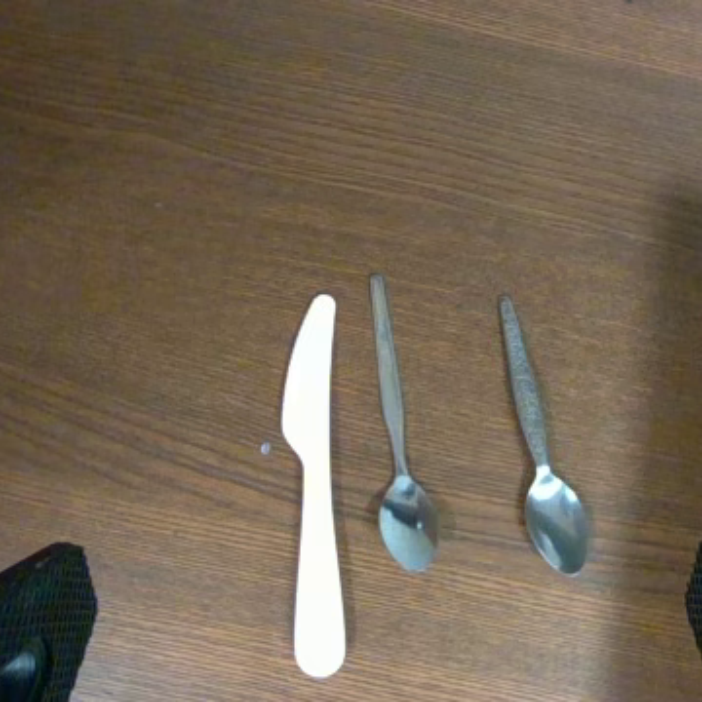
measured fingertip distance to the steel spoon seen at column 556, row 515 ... 22 centimetres
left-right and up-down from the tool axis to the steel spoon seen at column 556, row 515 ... right by 8 centimetres, then down by 13 centimetres
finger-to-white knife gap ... 21 centimetres
